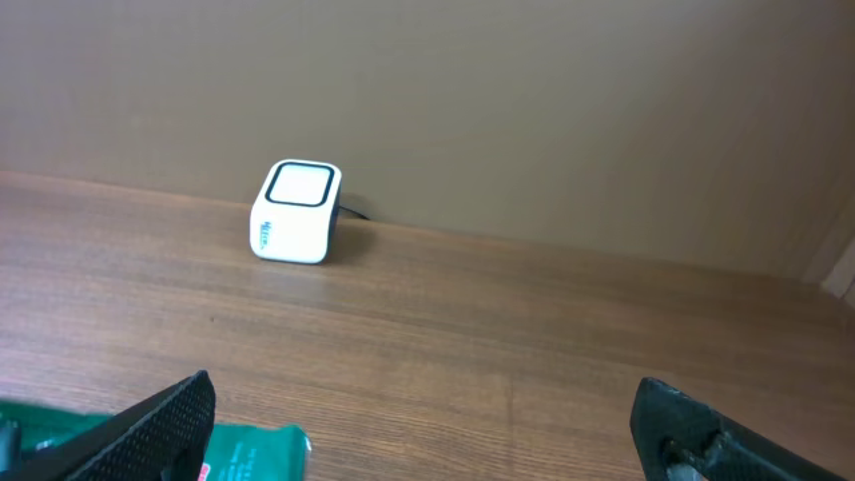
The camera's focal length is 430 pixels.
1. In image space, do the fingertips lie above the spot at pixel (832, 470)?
yes
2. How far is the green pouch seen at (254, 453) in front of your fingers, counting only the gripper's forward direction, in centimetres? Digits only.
11.9
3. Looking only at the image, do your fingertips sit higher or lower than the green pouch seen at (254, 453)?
higher
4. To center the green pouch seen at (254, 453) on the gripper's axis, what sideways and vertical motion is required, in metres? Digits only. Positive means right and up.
-0.108, -0.165
